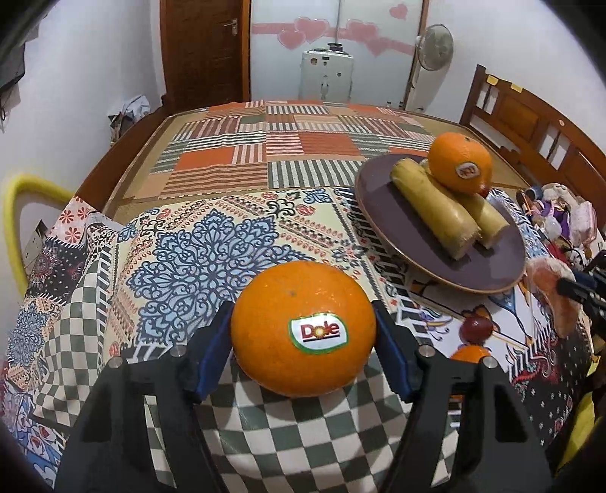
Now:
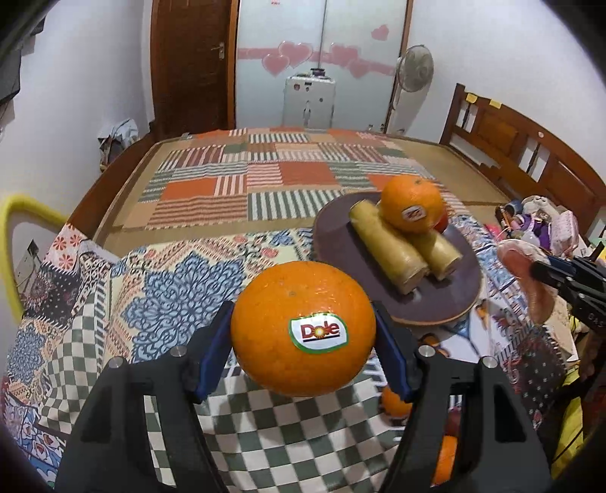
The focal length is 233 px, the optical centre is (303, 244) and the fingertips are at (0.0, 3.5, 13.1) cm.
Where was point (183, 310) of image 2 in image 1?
[202, 275]
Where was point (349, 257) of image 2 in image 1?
[394, 218]
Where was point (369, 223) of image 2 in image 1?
[416, 181]
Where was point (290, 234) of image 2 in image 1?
[326, 192]
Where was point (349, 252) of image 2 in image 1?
[394, 212]
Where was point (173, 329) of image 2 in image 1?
[190, 298]
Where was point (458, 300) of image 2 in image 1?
[503, 271]
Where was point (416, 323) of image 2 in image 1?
[467, 289]
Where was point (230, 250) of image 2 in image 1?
[258, 207]
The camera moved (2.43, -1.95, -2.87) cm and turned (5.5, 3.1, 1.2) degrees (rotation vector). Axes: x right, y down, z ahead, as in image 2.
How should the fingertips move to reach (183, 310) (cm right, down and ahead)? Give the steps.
Same point in image 1: (202, 275)
Lens distortion: too large to triangulate
Depth by eye ≈ 18.2 cm
Right of the camera ≈ -10.7 cm
Down from the camera ≈ 5.9 cm
Offset = (right, down, depth) - fingertips = (-10.7, 5.9, 18.2) - (0.0, 3.5, 13.1) = (-10.7, 2.4, 5.1) cm
Between the fingers? no
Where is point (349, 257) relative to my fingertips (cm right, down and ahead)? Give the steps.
Same point in image 1: (394, 218)
Lens distortion: too large to triangulate
Depth by eye ≈ 22.4 cm
Right of the camera = (x - centre x) * depth / focal length = (349 - 303) * 22.4 / 233 = 4.4 cm
Down from the camera = (y - centre y) * depth / focal length = (257 - 244) * 22.4 / 233 = 1.2 cm
Offset = (right, down, depth) - fingertips = (4.4, 1.2, 22.4) - (0.0, 3.5, 13.1) = (4.4, -2.3, 9.3) cm
Between the fingers? no
